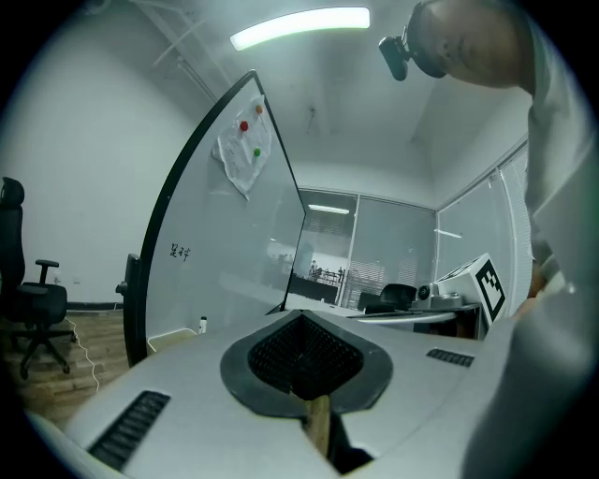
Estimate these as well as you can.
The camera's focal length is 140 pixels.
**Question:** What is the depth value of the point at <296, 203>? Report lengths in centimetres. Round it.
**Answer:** Looks like 102 cm.

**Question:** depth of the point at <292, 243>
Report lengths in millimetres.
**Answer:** Estimated at 1140 mm.

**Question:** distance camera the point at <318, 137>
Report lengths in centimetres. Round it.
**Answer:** Looks like 230 cm.

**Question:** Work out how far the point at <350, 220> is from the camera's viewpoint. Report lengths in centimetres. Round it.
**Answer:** That's 192 cm.

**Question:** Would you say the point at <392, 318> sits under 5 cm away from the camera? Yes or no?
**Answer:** no

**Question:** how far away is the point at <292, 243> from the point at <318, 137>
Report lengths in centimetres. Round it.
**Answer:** I'd say 233 cm.

